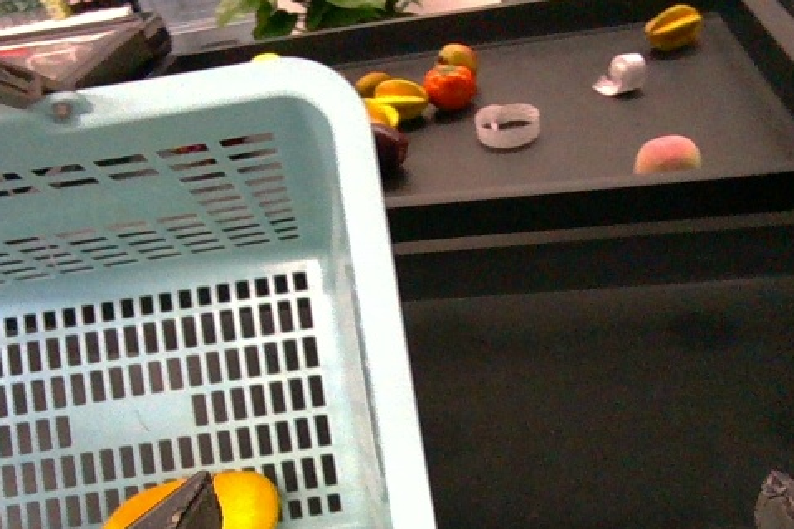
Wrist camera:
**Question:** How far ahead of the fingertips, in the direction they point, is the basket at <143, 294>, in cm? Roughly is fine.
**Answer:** 34 cm

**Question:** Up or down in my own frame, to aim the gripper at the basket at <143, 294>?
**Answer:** down

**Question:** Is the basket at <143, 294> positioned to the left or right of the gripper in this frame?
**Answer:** left

